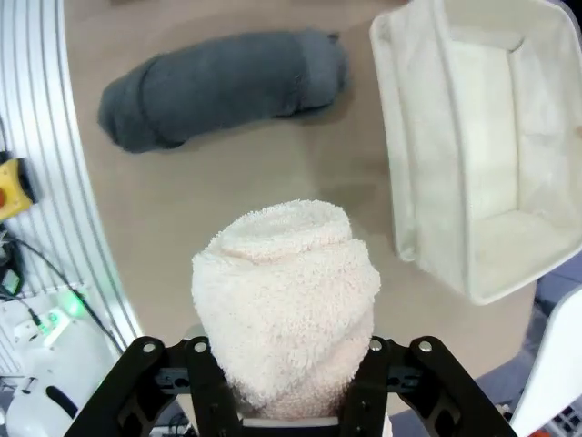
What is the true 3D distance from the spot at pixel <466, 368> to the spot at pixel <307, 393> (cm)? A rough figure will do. 50 cm.
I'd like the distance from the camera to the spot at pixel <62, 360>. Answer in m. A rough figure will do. 0.40 m.
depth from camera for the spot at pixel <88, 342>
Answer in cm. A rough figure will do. 47 cm.
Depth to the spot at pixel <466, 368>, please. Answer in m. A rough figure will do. 0.46 m.
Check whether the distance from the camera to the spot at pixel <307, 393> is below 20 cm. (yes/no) Yes.
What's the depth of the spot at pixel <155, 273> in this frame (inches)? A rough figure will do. 13 in.
